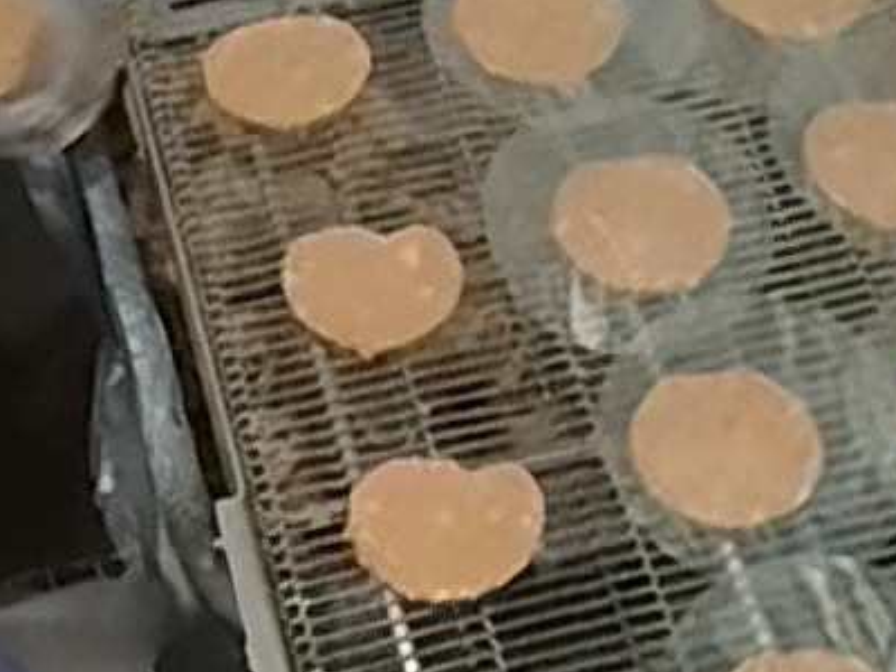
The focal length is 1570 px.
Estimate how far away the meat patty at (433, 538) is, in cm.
59.5
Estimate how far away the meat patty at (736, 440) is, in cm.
60.7
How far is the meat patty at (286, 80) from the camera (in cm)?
68.9
